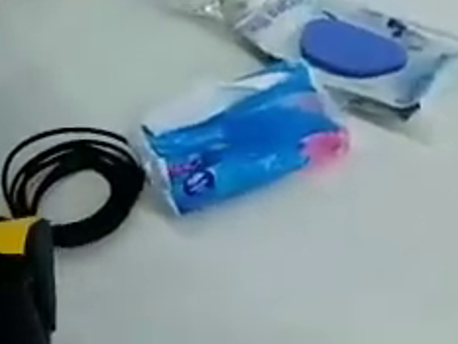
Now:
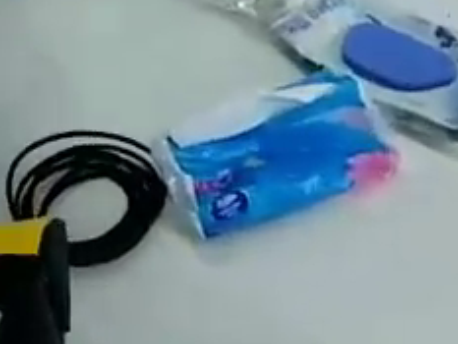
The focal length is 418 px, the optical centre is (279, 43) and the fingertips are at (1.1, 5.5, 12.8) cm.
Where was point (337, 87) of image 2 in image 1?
[290, 75]
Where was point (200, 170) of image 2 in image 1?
[172, 155]
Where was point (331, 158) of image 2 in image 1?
[287, 139]
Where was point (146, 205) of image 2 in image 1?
[127, 190]
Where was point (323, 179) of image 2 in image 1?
[280, 158]
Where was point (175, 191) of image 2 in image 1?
[152, 174]
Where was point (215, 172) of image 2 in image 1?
[186, 155]
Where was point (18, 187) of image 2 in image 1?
[12, 182]
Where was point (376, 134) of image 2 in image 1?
[328, 116]
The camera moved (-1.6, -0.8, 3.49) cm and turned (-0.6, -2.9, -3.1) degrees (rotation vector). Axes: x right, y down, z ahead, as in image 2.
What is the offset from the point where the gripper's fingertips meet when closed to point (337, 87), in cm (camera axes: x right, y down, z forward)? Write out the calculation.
Same point in image 1: (290, 75)
Lens distortion: small
With the camera's turn undone = (290, 75) rotated by (0.6, 2.9, 3.1) degrees = (310, 72)
Parallax in x = 310 - 337 = -27 px
Pixels from centre = 310 - 279 = 31 px
Depth = (focal length · move right - pixels from centre · move ahead) / parallax = (418 · (-1.6) - 31 · 3.49) / (-27) = (-668.8 - 108.19) / (-27) = -776.99 / (-27) = 28.8 cm
Right of the camera = (x - centre x) · depth / focal length = (337 - 279) · 28.8 / 418 = 4.0 cm
Down from the camera = (y - centre y) · depth / focal length = (87 - 43) · 28.8 / 418 = 3.0 cm
From the fingertips = (right, down, depth) - fingertips = (4.0, 3.0, 28.8) - (1.1, 5.5, 12.8) = (2.9, -2.5, 16.0) cm
Would closing now pinch that exact spot? no
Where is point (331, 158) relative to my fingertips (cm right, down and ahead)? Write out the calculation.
Same point in image 1: (287, 139)
Lens distortion: small
With the camera's turn undone = (287, 139) rotated by (0.6, 2.9, 3.1) degrees = (303, 135)
Parallax in x = 303 - 331 = -28 px
Pixels from centre = 303 - 279 = 24 px
Depth = (focal length · move right - pixels from centre · move ahead) / parallax = (418 · (-1.6) - 24 · 3.49) / (-28) = (-668.8 - 83.76) / (-28) = -752.56 / (-28) = 26.9 cm
Right of the camera ≈ 3.4 cm
Down from the camera ≈ 7.6 cm
From the fingertips = (right, down, depth) - fingertips = (3.4, 7.6, 26.9) - (1.1, 5.5, 12.8) = (2.3, 2.1, 14.1) cm
Would closing now pinch that exact spot? no
